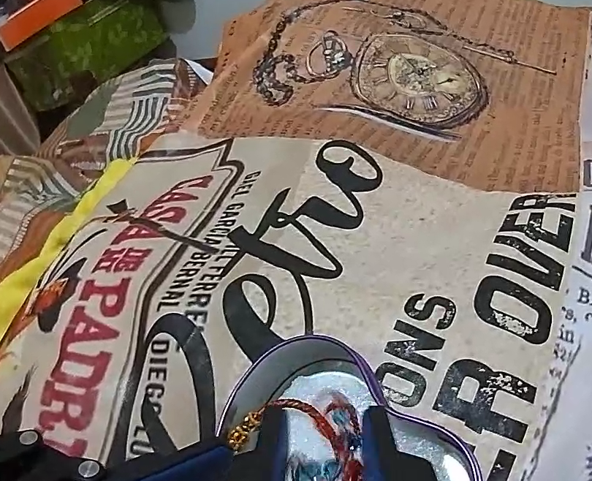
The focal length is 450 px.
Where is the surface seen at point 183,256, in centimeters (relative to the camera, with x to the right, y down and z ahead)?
(-6.8, 0.8, 26.7)

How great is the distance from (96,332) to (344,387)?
154mm

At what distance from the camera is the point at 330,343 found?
16.3 centimetres

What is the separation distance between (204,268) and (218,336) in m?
0.051

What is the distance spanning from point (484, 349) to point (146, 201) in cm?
26.7

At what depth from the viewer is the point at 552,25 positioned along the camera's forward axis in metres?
0.432

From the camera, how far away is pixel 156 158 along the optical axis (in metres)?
0.399

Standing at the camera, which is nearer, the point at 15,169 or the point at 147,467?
the point at 147,467

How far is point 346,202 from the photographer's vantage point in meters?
0.280

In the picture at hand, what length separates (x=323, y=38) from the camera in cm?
42.2

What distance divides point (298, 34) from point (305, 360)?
36.6 cm

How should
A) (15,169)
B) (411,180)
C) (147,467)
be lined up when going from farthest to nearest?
(15,169) → (411,180) → (147,467)

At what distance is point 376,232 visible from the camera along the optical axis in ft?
0.847

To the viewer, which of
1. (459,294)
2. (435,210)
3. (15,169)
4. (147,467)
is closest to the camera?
(147,467)

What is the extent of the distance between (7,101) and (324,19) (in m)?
1.504

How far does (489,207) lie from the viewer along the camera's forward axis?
0.852 ft

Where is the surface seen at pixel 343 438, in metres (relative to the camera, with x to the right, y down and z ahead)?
(0.017, 0.069, 0.147)

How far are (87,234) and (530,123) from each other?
0.376m

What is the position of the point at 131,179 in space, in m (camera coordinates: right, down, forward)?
(-0.146, -0.058, 0.385)

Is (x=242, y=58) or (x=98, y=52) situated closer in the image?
(x=242, y=58)

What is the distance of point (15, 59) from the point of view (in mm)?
1255

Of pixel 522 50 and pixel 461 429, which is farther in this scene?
pixel 522 50

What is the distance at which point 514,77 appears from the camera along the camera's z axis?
15.84 inches
